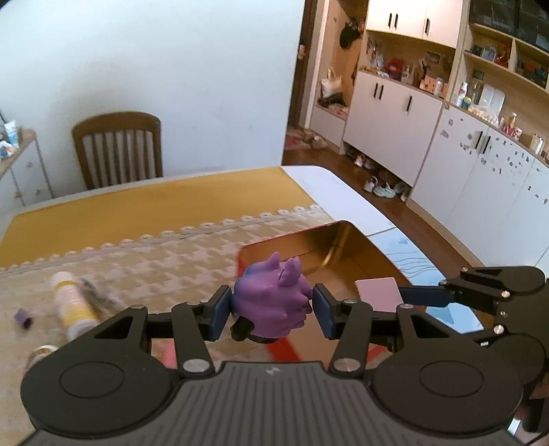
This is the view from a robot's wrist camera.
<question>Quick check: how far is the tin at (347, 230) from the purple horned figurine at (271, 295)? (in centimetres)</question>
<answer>Around 27.2 centimetres.</answer>
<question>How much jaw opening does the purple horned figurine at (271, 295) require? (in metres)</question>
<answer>Around 0.040 metres.</answer>
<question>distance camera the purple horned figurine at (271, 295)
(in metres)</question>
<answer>Around 0.126 metres.</answer>
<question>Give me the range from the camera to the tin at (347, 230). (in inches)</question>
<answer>Around 14.7 inches.</answer>
